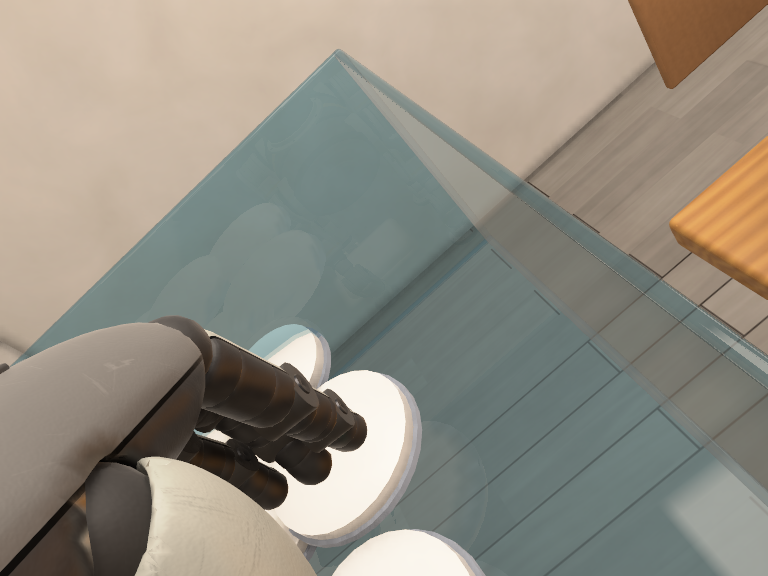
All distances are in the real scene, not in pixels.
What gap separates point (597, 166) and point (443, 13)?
0.603 meters

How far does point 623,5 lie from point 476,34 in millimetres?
454

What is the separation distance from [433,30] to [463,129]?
0.950 feet

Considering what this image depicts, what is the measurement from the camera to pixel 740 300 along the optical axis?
134.2 cm

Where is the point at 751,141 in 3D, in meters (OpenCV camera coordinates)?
(0.884, -0.353, 1.553)

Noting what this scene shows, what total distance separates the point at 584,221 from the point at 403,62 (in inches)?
25.06

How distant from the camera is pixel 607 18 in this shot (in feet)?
5.907

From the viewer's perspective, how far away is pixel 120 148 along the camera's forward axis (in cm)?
153.3

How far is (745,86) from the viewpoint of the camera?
65.41 inches

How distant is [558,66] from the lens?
1824 millimetres

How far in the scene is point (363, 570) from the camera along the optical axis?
1.887 feet

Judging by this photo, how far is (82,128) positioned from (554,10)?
4.060ft

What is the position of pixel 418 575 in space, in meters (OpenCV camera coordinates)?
(0.029, 0.240, 0.539)

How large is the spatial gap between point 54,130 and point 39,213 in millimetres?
211

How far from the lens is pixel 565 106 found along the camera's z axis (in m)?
1.899

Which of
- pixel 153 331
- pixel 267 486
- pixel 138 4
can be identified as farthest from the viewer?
pixel 138 4

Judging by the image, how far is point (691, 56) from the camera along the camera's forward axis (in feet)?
2.333

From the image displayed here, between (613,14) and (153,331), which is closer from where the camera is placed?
(153,331)

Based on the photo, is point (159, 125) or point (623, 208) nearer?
point (159, 125)

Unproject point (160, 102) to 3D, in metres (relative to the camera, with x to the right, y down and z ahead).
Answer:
(-0.524, -0.435, 1.512)

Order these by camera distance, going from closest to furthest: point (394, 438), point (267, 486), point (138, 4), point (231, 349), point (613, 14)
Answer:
point (231, 349), point (267, 486), point (394, 438), point (138, 4), point (613, 14)

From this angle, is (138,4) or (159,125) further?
(159,125)

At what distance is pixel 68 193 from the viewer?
1.544 meters
